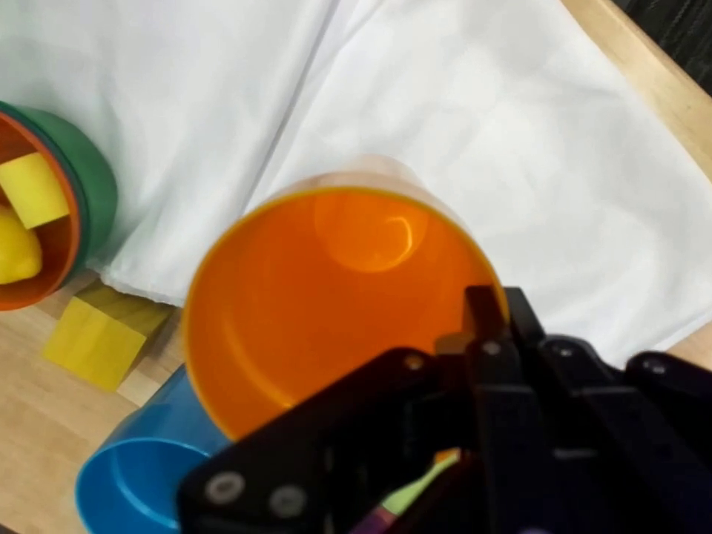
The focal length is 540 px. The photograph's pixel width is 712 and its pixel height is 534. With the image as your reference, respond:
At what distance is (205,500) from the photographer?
8.4cm

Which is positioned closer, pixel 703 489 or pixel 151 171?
pixel 703 489

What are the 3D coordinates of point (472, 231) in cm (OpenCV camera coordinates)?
(7.8, -2.4, 35.8)

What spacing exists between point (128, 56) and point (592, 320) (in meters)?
0.346

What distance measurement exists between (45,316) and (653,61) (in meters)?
0.439

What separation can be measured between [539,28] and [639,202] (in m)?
0.127

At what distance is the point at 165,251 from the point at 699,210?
0.345 meters

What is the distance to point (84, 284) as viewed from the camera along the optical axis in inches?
15.53

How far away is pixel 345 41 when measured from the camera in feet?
1.062

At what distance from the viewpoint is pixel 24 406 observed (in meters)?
0.431

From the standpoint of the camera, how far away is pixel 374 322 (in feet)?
0.746

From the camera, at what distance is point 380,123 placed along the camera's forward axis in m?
0.339

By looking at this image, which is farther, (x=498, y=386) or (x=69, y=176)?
(x=69, y=176)

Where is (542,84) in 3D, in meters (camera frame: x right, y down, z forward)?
(0.113, -0.111, 0.322)

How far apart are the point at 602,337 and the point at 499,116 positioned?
0.174 m

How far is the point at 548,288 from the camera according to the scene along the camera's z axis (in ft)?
1.206

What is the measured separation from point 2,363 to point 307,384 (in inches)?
12.80

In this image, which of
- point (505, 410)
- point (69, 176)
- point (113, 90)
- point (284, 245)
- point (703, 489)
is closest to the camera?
point (703, 489)

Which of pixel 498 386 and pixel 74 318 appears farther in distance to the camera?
pixel 74 318

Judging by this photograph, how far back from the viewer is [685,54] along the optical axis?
1191 millimetres

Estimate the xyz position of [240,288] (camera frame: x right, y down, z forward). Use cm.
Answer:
(-4.1, 0.8, 19.8)

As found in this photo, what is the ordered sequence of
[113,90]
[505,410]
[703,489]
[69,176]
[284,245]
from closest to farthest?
[703,489] < [505,410] < [284,245] < [69,176] < [113,90]

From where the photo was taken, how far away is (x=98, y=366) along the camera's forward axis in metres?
0.360
